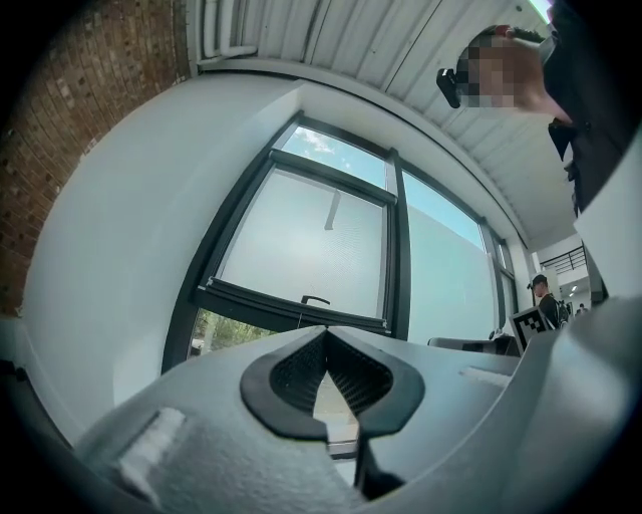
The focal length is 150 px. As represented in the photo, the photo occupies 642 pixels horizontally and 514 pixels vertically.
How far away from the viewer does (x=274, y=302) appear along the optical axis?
0.523 m

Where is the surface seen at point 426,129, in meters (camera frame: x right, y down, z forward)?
(0.922, -1.089, 0.965)

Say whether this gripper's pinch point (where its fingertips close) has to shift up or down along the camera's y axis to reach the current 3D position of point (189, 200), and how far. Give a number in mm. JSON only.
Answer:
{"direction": "up", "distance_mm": 204}

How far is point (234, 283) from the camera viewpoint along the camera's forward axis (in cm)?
56.7

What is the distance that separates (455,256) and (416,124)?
1.193 metres

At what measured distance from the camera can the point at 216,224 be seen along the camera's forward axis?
0.523 metres

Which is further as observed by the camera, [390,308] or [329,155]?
[329,155]

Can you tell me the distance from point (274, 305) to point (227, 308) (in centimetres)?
17.3

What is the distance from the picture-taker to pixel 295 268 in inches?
26.00

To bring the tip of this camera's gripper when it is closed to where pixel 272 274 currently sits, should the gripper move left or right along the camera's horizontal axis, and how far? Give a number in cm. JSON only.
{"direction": "left", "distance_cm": 22.5}

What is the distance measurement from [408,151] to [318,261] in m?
1.350

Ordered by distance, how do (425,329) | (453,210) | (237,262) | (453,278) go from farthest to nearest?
(453,210), (453,278), (425,329), (237,262)

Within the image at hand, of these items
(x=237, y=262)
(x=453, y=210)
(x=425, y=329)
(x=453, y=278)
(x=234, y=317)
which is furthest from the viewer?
(x=453, y=210)

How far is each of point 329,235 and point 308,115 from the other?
114.9cm

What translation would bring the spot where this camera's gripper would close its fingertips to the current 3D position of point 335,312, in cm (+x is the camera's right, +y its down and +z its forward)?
(4.2, 19.5, 47.0)

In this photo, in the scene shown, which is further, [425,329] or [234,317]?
[425,329]

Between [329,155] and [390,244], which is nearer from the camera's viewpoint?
[390,244]

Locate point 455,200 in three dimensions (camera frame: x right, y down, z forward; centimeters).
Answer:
(155.0, -59.4, 138.2)

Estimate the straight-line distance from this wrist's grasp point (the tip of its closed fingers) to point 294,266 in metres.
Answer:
0.569

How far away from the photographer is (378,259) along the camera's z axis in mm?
807

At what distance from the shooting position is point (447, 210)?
130.5cm

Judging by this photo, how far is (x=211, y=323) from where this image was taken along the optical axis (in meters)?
0.525

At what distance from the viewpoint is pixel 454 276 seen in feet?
3.104

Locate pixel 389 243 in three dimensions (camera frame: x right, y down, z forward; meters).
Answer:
(0.367, -0.042, 0.795)

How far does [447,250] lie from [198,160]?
156.4cm

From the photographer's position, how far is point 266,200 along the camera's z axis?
741 millimetres

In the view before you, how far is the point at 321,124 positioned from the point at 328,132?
9.2 cm
